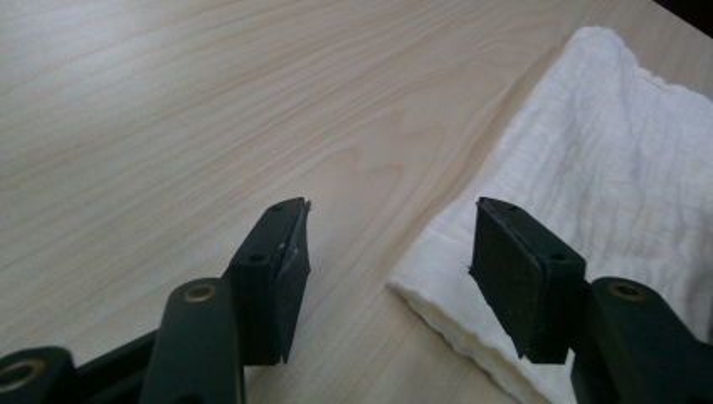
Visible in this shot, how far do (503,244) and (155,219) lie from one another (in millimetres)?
116

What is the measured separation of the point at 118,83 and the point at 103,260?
0.08 meters

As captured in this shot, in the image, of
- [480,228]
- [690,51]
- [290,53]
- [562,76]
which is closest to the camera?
[480,228]

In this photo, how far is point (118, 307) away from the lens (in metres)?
0.11

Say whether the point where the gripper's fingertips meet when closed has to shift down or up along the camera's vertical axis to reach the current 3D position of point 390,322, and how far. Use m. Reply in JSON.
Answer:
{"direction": "down", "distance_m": 0.037}

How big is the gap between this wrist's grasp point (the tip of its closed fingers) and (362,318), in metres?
0.04

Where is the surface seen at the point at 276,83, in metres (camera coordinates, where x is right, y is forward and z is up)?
(-0.040, 0.181, 0.059)

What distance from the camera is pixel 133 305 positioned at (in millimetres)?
115

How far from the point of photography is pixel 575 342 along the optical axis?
0.07 meters

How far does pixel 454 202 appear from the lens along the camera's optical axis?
0.548ft

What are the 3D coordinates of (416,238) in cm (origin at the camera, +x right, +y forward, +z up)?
(2.5, 15.6, -1.5)

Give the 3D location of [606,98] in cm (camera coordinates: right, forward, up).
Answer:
(16.4, 23.8, 6.8)

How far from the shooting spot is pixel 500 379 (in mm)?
133

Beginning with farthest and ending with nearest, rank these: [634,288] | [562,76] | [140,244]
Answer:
[562,76]
[140,244]
[634,288]

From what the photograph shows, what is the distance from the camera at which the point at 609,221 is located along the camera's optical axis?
193mm

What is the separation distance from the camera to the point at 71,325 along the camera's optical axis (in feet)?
0.35

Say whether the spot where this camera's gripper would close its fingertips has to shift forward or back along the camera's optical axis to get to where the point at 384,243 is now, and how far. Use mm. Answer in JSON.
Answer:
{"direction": "forward", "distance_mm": 37}

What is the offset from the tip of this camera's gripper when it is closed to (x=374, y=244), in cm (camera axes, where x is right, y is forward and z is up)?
(-0.2, 3.6, -1.0)

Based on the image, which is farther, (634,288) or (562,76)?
(562,76)

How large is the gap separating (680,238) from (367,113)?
0.18 meters

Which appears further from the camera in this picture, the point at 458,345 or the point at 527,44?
the point at 527,44

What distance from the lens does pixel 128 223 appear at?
128 millimetres

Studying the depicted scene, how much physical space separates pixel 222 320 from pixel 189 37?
17.0 cm

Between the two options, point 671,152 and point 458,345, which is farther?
point 671,152

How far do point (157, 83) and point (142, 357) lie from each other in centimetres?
13.7

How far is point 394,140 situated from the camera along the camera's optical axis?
0.18 m
